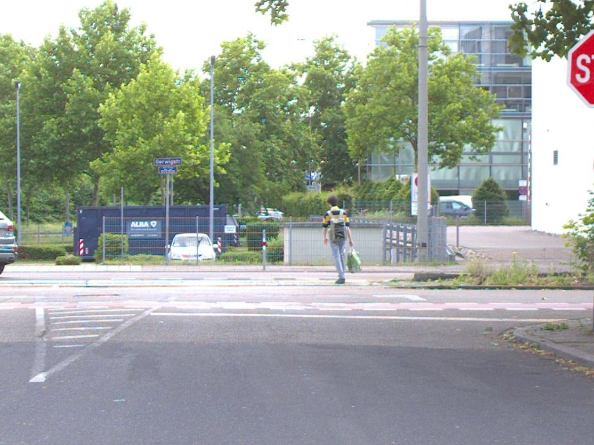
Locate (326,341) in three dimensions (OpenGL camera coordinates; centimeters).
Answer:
(33, -132, -2208)

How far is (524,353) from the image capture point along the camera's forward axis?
21.3 metres

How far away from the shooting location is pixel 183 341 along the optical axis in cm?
2178

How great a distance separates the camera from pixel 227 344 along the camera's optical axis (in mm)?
21096

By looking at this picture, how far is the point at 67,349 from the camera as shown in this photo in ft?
66.3

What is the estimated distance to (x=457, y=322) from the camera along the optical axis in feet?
87.3

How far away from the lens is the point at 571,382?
1825cm

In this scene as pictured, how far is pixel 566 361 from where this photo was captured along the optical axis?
67.4ft

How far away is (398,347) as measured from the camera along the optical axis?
21.6m

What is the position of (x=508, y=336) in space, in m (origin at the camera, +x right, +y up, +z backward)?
(2.56, -1.38, -24.12)

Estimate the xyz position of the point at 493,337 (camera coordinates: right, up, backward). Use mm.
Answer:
(2382, -1384, -24198)

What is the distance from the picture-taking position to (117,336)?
2245cm
